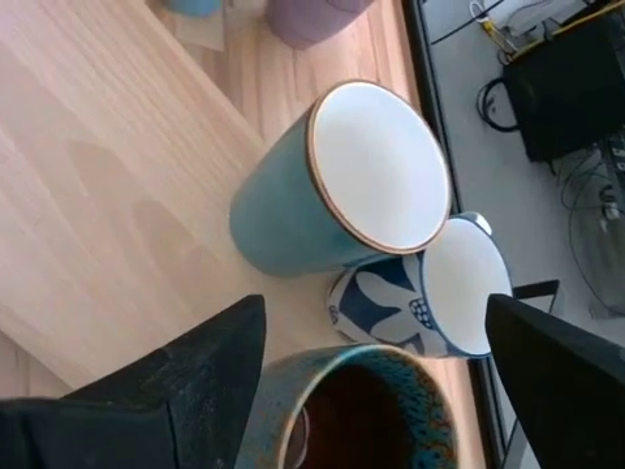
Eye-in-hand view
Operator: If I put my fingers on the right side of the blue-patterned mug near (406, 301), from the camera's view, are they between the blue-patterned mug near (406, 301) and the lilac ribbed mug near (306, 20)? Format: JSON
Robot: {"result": "no"}
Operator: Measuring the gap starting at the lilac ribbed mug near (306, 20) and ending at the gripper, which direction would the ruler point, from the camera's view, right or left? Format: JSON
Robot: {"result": "right"}
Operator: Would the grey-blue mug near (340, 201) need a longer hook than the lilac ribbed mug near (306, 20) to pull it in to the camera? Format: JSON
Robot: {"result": "no"}
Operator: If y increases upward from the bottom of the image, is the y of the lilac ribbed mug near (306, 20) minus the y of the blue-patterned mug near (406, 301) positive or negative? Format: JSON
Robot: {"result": "positive"}
